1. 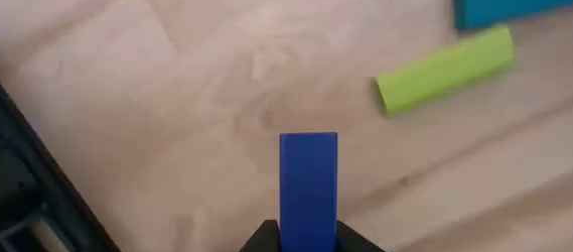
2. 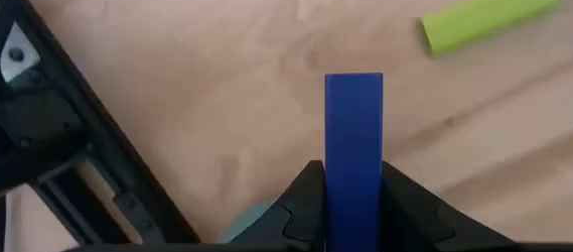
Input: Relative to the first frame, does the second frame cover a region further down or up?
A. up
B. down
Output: B.
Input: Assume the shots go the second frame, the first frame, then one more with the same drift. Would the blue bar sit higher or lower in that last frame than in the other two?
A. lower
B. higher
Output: A.
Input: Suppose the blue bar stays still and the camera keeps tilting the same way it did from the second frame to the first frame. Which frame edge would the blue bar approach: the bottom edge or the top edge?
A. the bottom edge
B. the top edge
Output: A.
